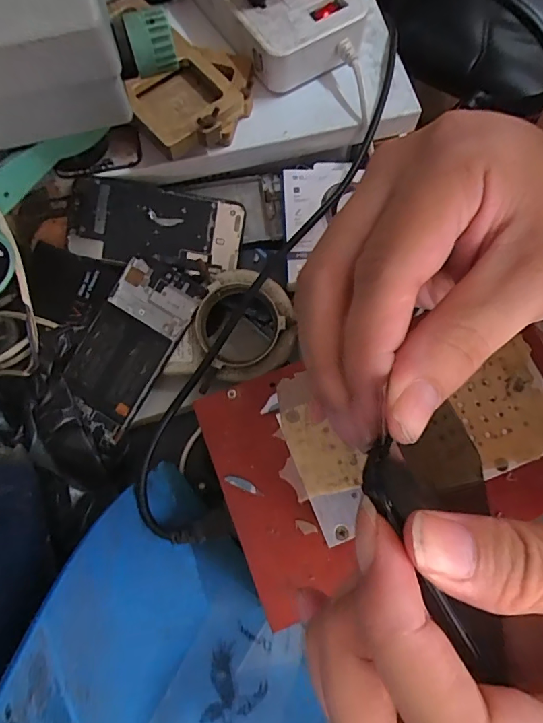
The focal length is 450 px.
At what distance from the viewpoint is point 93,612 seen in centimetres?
26.9

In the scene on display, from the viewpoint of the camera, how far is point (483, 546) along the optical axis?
0.115 meters

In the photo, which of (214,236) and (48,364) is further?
(214,236)

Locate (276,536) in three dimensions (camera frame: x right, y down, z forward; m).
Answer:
(0.003, 0.116, 0.298)

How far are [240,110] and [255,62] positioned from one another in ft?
0.195

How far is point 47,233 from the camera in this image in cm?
39.3

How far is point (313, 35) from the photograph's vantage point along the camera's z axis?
37.6 centimetres

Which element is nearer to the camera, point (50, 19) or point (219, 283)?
point (50, 19)

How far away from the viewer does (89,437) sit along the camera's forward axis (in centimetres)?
36.4

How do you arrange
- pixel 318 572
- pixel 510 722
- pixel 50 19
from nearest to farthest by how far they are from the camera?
pixel 510 722
pixel 50 19
pixel 318 572

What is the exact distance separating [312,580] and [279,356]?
0.166 meters

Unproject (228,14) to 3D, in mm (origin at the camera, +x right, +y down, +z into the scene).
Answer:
(-40, -326, 422)

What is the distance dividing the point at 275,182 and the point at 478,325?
0.340 metres

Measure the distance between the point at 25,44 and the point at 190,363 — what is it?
225 millimetres

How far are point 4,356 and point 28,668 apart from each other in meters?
0.252

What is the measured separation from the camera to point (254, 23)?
38.3cm

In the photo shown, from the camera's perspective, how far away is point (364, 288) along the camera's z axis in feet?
0.450

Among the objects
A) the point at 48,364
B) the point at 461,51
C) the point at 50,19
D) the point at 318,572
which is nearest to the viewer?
the point at 50,19

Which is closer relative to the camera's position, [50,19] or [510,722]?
[510,722]

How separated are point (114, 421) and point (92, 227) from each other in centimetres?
16.6

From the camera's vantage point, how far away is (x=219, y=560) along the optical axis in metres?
0.355

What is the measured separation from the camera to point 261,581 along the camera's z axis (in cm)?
29.0

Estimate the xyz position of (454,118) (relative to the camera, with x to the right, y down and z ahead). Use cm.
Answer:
(5.7, -7.5, 14.0)
